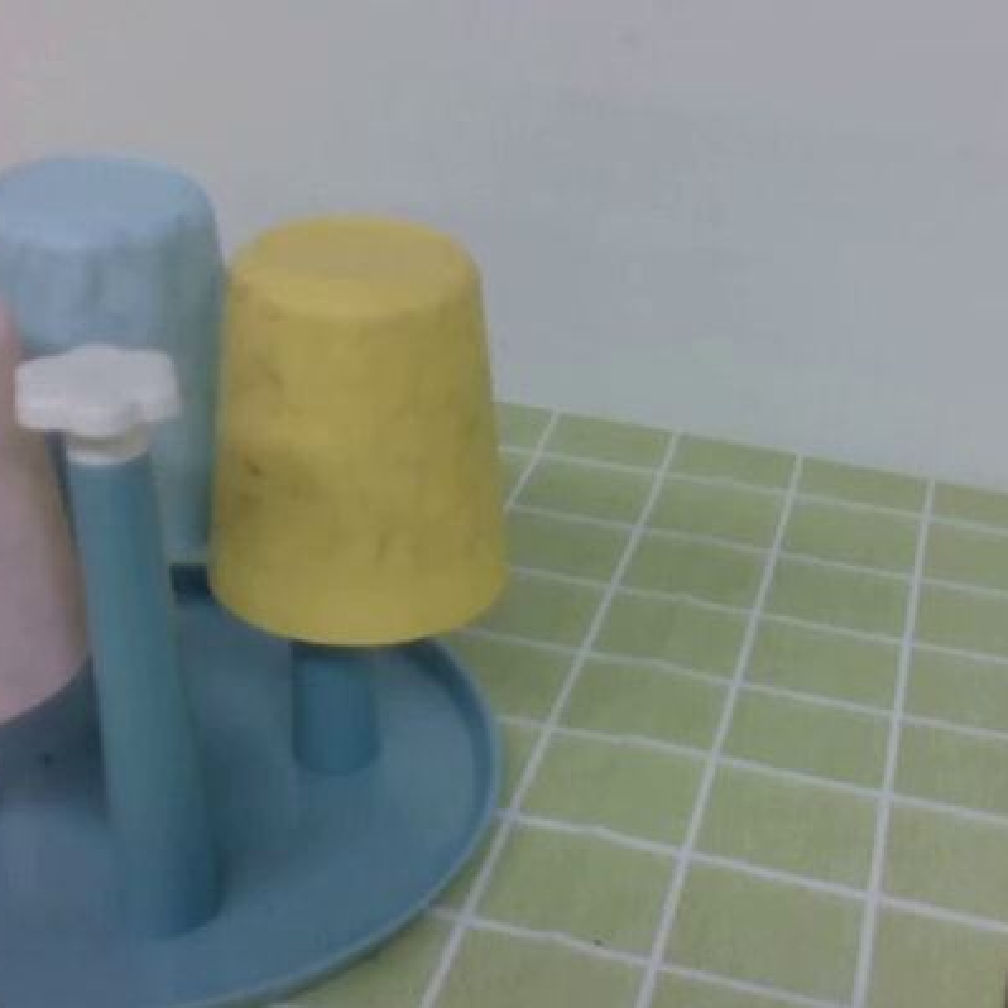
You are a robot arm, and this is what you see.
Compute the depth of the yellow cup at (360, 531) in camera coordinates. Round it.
38 centimetres.
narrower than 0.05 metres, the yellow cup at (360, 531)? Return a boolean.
False
